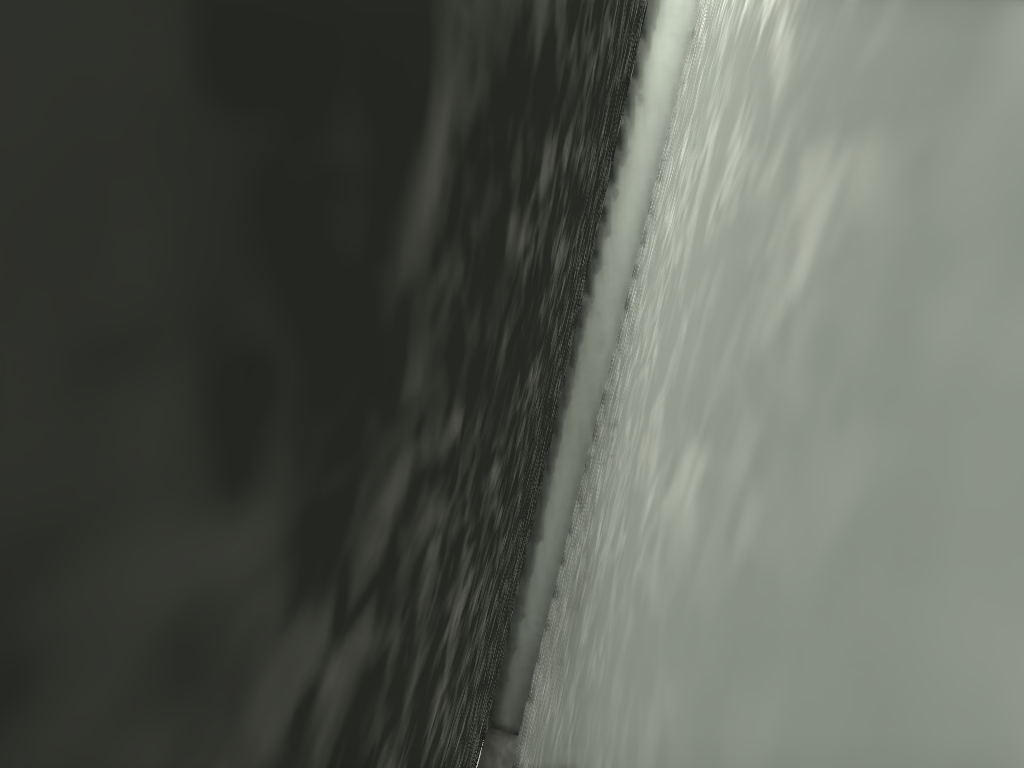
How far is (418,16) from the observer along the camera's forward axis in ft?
0.416

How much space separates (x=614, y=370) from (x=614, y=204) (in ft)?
1.430

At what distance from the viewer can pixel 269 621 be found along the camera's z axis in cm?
12.4

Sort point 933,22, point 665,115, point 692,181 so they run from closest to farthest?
point 933,22, point 692,181, point 665,115

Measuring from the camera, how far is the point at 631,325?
2.810 ft

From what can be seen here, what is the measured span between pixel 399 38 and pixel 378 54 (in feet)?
0.036

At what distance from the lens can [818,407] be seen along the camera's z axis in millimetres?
114

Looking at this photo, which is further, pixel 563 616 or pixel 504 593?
pixel 504 593

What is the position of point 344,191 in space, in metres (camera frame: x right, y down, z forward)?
(-0.033, -0.038, 0.112)

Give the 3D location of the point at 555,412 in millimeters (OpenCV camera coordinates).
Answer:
(102, 67, 1347)

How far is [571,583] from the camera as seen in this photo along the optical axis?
83.8 centimetres

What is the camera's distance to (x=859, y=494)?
0.297 feet

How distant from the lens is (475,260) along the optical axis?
0.231m

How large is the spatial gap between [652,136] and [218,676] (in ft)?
4.320

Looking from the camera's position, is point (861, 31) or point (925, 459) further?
point (861, 31)

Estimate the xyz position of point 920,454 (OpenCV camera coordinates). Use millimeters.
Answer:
(55, 9, 77)

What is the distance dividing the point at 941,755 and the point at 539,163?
0.315 metres

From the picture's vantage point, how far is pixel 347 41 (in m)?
0.101

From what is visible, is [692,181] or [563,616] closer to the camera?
[692,181]

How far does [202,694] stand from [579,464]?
142.3cm

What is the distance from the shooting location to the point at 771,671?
0.351ft

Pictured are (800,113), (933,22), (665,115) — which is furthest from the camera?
(665,115)

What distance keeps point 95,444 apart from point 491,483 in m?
0.393
